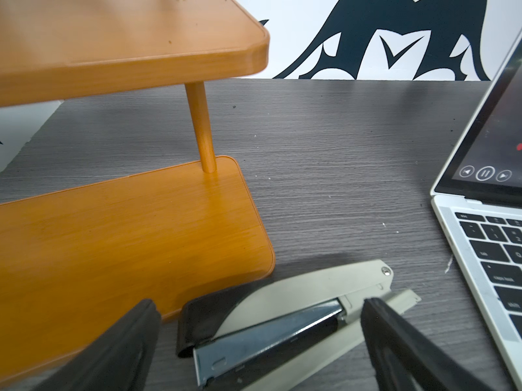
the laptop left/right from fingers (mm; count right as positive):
239
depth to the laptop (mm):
217
